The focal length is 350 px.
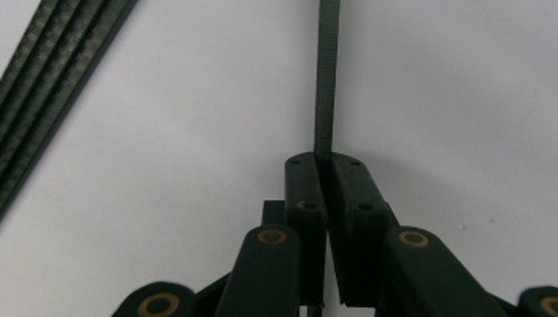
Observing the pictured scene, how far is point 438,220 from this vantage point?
115 millimetres

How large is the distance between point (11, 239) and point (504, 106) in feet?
0.577

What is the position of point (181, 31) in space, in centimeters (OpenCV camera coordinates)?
(-3.1, -4.0, 10.9)

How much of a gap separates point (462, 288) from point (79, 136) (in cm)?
12.0

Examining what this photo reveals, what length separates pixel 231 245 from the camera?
0.403ft

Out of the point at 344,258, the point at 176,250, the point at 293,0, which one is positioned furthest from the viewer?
the point at 176,250

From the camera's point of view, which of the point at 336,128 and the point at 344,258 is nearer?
the point at 344,258

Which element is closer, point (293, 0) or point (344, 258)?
point (344, 258)

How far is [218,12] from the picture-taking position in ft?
0.352

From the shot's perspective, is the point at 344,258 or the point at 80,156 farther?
the point at 80,156

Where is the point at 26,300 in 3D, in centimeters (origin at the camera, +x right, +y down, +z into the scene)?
(-9.6, 5.4, 13.4)

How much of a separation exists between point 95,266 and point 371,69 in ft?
0.391

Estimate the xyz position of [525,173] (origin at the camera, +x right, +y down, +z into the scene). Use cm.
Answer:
(8.0, 0.5, 11.0)

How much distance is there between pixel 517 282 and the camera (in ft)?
0.384

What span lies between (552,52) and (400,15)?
0.047m

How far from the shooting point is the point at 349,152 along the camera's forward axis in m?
0.108

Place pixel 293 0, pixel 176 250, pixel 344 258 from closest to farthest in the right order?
pixel 344 258
pixel 293 0
pixel 176 250

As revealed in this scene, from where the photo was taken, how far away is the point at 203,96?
11.3 centimetres

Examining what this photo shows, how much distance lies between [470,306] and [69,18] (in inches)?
5.06

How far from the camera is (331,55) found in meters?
0.106

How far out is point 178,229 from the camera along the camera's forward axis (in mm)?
123

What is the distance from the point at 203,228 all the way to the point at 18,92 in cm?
7.6

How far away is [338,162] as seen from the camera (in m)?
0.090
